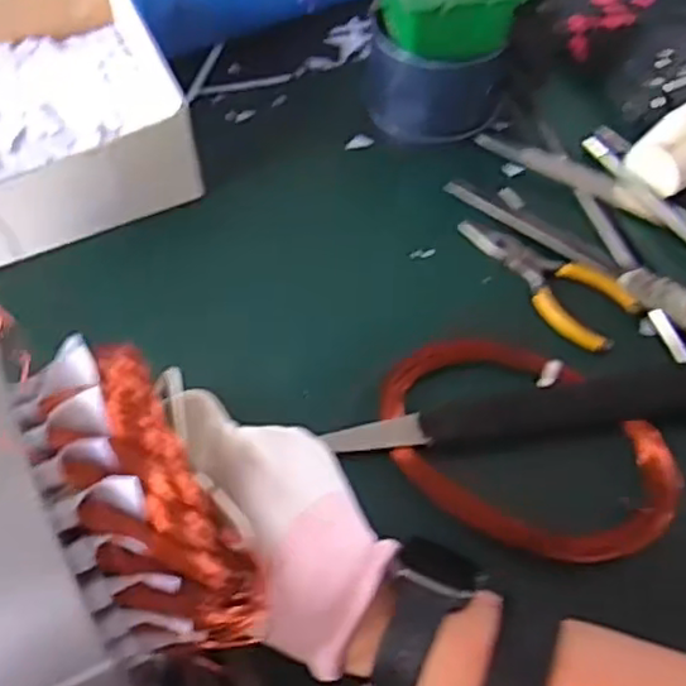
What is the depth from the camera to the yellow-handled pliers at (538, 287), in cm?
49.8
